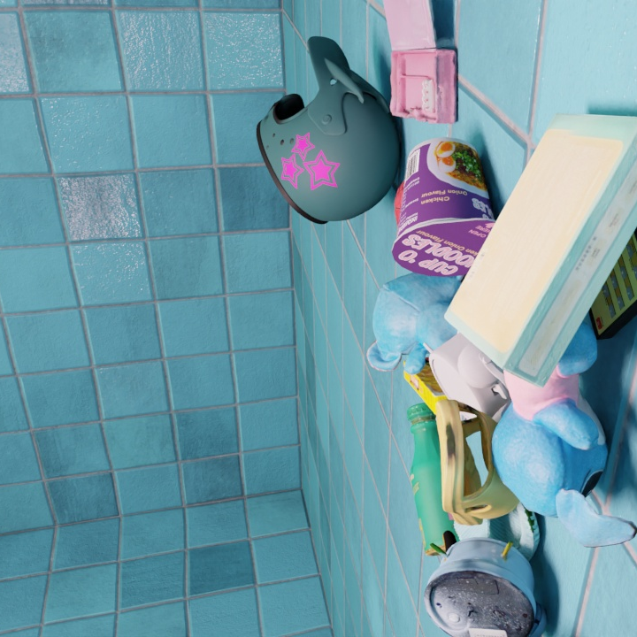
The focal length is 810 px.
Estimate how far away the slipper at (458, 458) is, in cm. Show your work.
Edges: (441, 399), (480, 523)
True size across the line of sight ~ 12.8 cm
Size in the image = sqrt((480 - 441)**2 + (523 - 399)**2) = 130 px
Distance = focal length * true size / size in the image = 810 * 12.8 / 130 = 79.8 cm
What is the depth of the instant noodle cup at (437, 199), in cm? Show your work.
Edges: (444, 138), (444, 276)
True size across the line of sight ~ 15.3 cm
Size in the image = 276 - 138 = 138 px
Distance = focal length * true size / size in the image = 810 * 15.3 / 138 = 89.8 cm
